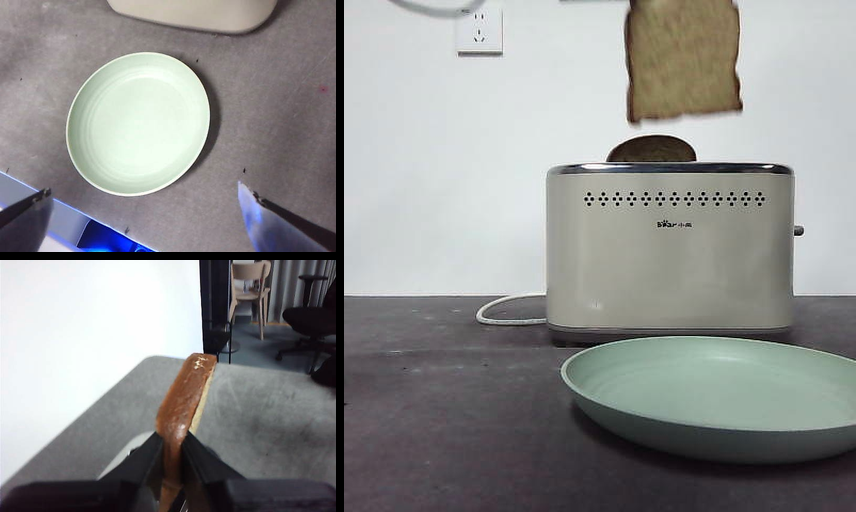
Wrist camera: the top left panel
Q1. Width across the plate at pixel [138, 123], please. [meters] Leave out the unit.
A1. 0.198

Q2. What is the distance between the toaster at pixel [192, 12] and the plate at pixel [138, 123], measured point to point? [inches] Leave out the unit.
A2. 6.2

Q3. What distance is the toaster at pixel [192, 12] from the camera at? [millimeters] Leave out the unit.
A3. 345

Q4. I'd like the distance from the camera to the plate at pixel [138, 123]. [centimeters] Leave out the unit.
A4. 37.3

